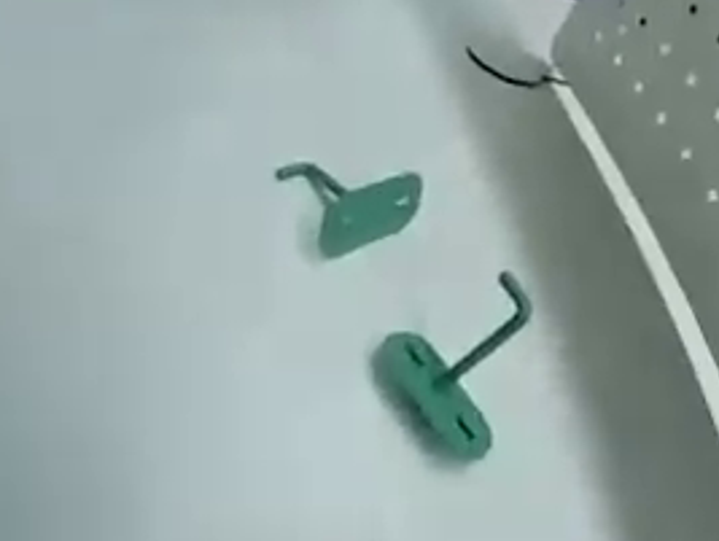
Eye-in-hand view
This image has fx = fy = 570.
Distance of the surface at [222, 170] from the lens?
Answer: 202 millimeters
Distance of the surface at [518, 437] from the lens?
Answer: 167 millimeters
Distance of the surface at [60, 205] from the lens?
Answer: 173 millimeters
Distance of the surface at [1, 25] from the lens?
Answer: 226 millimeters
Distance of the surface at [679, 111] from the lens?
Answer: 226 millimeters
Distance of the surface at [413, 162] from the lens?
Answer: 236 millimeters
